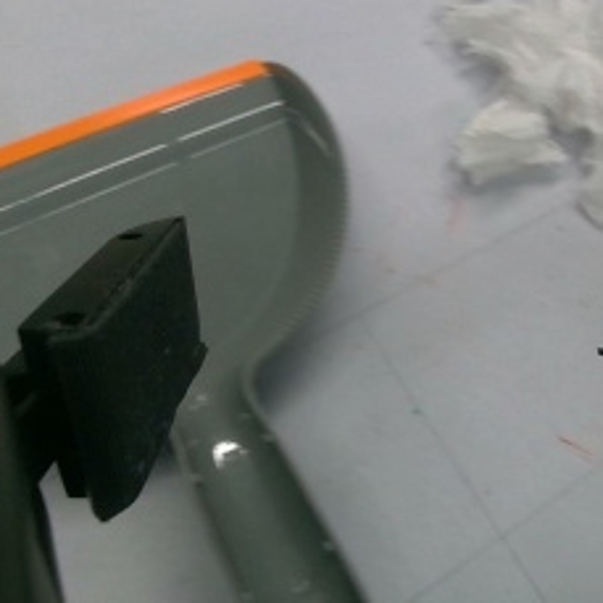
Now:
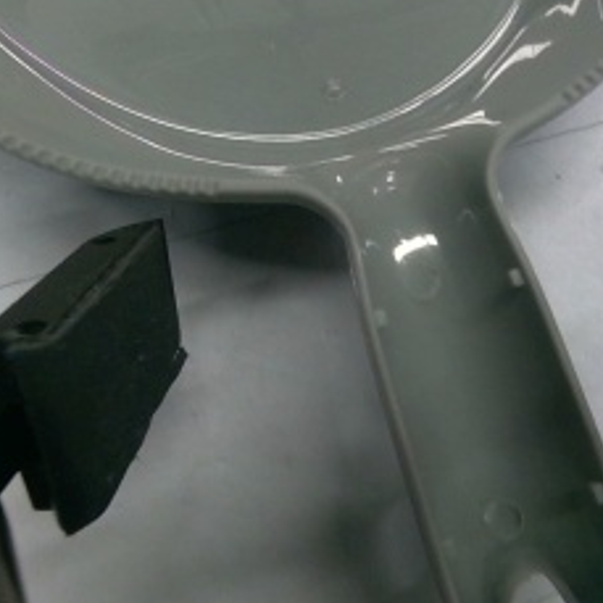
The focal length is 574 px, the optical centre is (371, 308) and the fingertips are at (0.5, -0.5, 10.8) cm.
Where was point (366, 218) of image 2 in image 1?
[187, 426]
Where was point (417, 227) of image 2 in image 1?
[227, 435]
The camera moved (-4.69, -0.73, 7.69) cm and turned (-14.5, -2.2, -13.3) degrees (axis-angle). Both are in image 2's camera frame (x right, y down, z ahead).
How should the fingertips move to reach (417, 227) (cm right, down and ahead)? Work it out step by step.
In image 1: (227, 435)
Lens distortion: small
Without the rotation = (227, 435) rotated by (14.5, 2.2, 13.3) degrees = (244, 256)
Disparity in x = 244 - 417 = -173 px
Pixels from centre = 244 - 371 = -127 px
Depth = (focal length × move right - pixels from centre × move ahead) / disparity = (574 × (-4.69) - (-127) × 7.69) / (-173) = (-2692.06 - (-976.63)) / (-173) = -1715.43 / (-173) = 9.9 cm
Right of the camera = (x - centre x) × depth / focal length = (417 - 371) × 9.9 / 574 = 0.8 cm
Down from the camera = (y - centre y) × depth / focal length = (227 - 308) × 9.9 / 574 = -1.4 cm
Offset = (right, down, depth) - fingertips = (0.8, -1.4, 9.9) - (0.5, -0.5, 10.8) = (0.3, -0.9, -0.9) cm
Between the fingers? maybe
